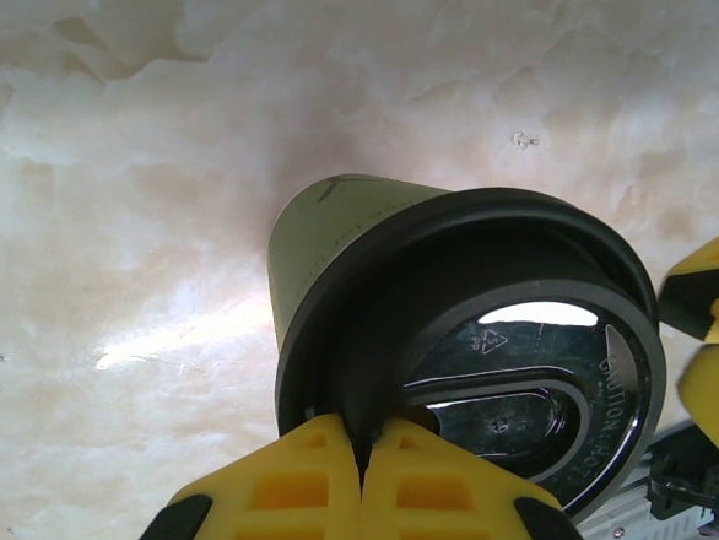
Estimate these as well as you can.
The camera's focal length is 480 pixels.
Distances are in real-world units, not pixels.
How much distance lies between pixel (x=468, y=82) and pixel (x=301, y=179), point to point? 80 mm
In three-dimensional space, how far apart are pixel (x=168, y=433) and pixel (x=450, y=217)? 178 mm
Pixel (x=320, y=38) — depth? 175 mm
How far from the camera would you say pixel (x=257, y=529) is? 60 mm
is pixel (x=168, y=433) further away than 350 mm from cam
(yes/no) no
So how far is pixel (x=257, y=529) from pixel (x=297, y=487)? 14 mm
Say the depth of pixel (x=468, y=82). 199 mm
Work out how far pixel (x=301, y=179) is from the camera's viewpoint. 191 mm
